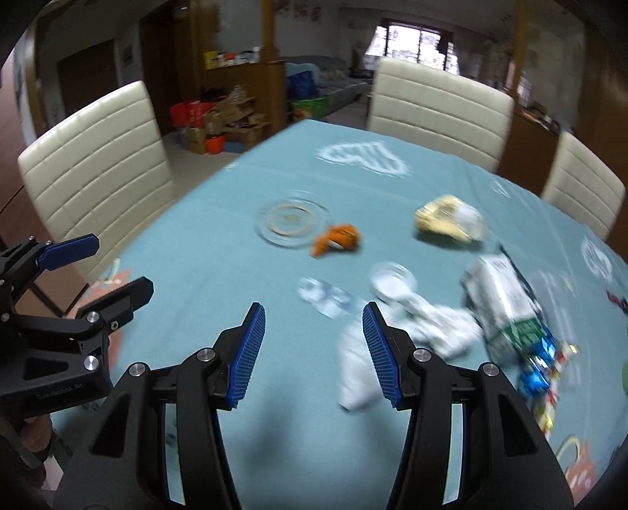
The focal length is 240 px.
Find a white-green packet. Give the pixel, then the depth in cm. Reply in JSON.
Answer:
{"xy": [502, 302], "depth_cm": 16.3}

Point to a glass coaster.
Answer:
(292, 221)

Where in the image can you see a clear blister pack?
(323, 295)

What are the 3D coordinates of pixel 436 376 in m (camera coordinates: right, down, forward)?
(0.040, 0.041, 0.064)

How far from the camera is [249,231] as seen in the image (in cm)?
27.1

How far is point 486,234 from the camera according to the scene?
28.0cm

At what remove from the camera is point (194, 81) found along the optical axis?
1.847 metres

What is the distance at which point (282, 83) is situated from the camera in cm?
182.9

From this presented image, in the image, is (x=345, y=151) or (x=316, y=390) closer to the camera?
(x=316, y=390)

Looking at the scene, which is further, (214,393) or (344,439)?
(344,439)

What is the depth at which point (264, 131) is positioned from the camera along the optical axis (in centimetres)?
212.4

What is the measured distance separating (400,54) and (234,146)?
15.403 feet

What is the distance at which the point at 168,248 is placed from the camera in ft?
0.824

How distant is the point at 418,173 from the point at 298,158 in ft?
0.694

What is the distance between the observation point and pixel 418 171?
0.388 metres

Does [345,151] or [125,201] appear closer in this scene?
[345,151]

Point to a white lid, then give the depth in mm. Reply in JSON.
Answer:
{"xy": [392, 278], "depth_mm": 221}

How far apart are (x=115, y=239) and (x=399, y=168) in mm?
705

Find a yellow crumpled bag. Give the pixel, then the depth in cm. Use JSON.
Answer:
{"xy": [448, 221], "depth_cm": 24.8}

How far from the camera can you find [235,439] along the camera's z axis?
12.7 centimetres

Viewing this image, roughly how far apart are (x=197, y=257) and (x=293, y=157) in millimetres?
248

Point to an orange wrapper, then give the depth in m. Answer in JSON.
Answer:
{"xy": [337, 239], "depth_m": 0.244}

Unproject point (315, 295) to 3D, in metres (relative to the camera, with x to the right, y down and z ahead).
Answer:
(0.002, 0.039, 0.216)
